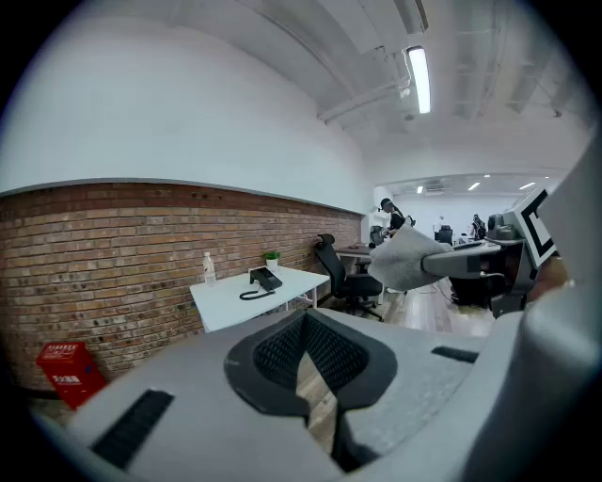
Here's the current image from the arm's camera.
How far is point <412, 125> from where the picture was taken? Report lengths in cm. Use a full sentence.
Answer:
Point <412, 125> is at a depth of 192.4 cm.
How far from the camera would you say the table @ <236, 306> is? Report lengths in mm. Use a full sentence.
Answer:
The table @ <236, 306> is at a depth of 610 mm.
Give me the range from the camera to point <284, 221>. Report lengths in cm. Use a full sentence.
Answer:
Point <284, 221> has a depth from the camera of 148.8 cm.
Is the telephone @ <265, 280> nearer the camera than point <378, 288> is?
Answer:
Yes.
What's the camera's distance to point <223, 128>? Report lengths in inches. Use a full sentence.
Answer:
The z-distance from the camera to point <223, 128> is 31.9 in.
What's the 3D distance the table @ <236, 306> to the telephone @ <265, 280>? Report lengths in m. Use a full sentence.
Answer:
The distance from the table @ <236, 306> to the telephone @ <265, 280> is 0.257 m.
